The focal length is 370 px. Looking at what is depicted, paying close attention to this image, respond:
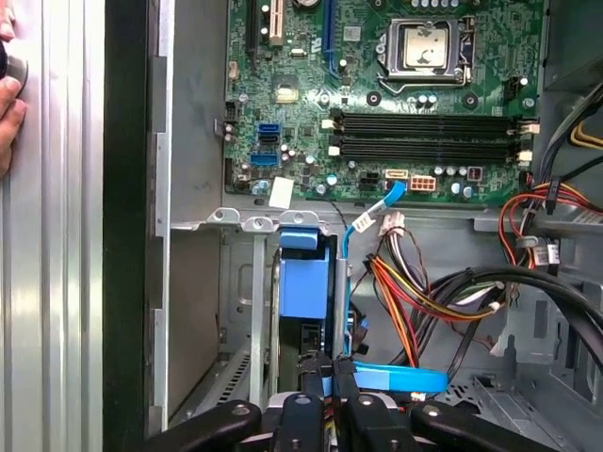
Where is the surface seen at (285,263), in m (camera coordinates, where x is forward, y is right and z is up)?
(0.168, -0.007, -0.015)

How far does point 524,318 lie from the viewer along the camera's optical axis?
25.7cm

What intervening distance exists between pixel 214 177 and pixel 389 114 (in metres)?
0.148

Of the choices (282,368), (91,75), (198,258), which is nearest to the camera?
(282,368)

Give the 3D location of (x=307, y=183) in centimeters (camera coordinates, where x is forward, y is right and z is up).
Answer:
(30.6, 0.5, 3.9)

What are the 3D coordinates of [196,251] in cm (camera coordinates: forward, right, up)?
(26.5, -7.5, -1.5)

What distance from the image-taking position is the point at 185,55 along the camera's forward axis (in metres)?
0.234

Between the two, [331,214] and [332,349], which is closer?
[332,349]

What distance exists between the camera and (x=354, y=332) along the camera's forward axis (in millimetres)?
297

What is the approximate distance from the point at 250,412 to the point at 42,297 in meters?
0.339

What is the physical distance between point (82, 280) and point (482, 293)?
1.160 feet

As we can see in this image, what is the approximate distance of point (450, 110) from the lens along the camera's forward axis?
294 mm

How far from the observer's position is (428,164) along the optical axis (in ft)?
0.973

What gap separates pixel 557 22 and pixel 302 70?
201 mm

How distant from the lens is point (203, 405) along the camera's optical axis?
0.230m

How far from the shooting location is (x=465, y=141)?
291mm

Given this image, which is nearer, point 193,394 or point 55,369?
point 193,394

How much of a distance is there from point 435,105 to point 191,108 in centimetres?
18.7

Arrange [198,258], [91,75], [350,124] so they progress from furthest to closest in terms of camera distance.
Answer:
[91,75] > [350,124] > [198,258]

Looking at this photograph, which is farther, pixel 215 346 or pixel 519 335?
pixel 215 346

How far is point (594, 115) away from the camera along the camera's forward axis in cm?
29.5

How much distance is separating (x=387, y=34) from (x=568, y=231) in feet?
0.641

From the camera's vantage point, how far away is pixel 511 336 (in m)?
0.259
